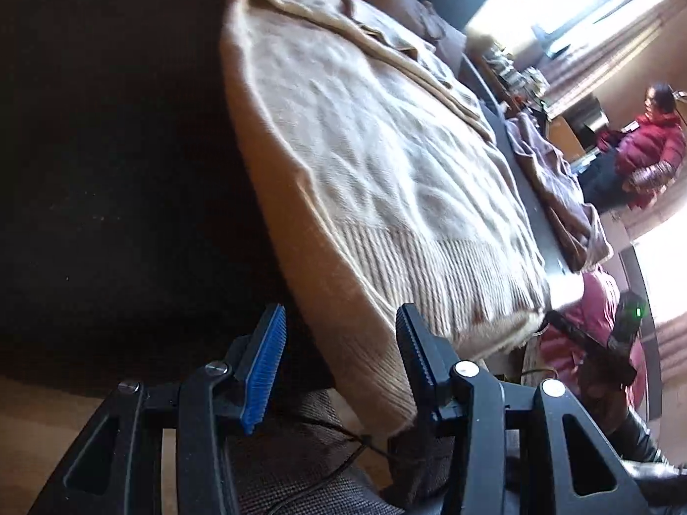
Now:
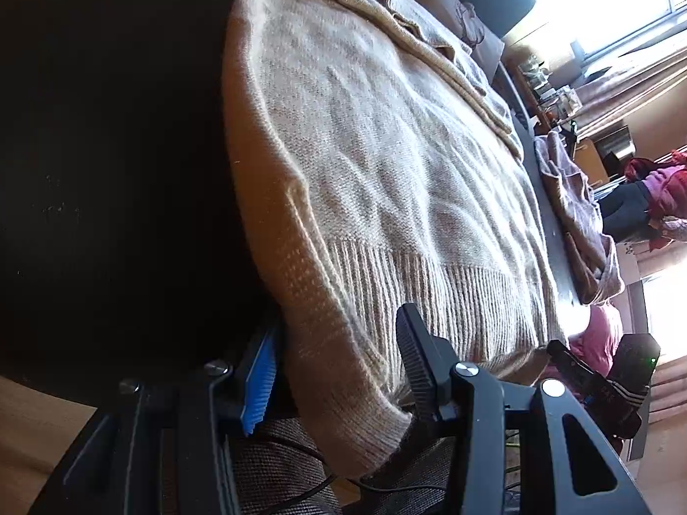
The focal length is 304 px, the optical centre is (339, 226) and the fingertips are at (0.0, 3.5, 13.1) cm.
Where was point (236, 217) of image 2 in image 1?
[254, 214]
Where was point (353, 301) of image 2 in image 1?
[361, 272]
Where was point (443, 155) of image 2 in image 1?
[420, 146]
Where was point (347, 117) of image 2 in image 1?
[333, 121]
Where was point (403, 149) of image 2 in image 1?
[385, 145]
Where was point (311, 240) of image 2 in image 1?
[324, 222]
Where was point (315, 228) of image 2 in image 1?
[323, 210]
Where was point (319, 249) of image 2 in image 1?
[331, 229]
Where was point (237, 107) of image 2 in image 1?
[245, 121]
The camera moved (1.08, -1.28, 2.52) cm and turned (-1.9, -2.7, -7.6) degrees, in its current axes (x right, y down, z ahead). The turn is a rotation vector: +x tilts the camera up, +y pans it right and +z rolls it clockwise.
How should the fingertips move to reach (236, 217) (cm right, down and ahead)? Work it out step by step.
Match in image 1: (254, 214)
Lens distortion: small
Corrected for the turn = (254, 214) rotated by (1.9, 2.7, 7.6) degrees = (272, 194)
Shift in x = 272 − 236 = 36 px
Pixels from centre = 272 − 339 = -67 px
Depth = (focal length × move right − pixels from centre × move ahead) / shift = (304 × 1.08 − (-67) × 2.52) / 36 = (328.32 − (-168.84)) / 36 = 497.16 / 36 = 13.8 cm
Right of the camera ≈ -4.9 cm
Down from the camera ≈ -0.4 cm
From the fingertips = (right, down, depth) − fingertips = (-4.9, -0.4, 13.8) − (0.0, 3.5, 13.1) = (-4.9, -3.9, 0.7) cm
Between the fingers? no
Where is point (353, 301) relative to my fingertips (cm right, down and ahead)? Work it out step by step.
Match in image 1: (361, 272)
Lens distortion: small
Corrected for the turn = (361, 272) rotated by (1.9, 2.7, 7.6) degrees = (370, 265)
Shift in y = 265 − 301 = -36 px
Pixels from centre = 265 − 226 = 39 px
Depth = (focal length × move down − pixels from centre × move ahead) / shift = (304 × (-1.28) − 39 × 2.52) / (-36) = (-389.12 − 98.28) / (-36) = -487.4 / (-36) = 13.5 cm
Right of the camera = (x − centre x) × depth / focal length = (353 − 339) × 13.5 / 304 = 0.6 cm
Down from the camera = (y − centre y) × depth / focal length = (301 − 226) × 13.5 / 304 = 3.3 cm
From the fingertips = (right, down, depth) − fingertips = (0.6, 3.3, 13.5) − (0.0, 3.5, 13.1) = (0.6, -0.2, 0.4) cm
Between the fingers? yes
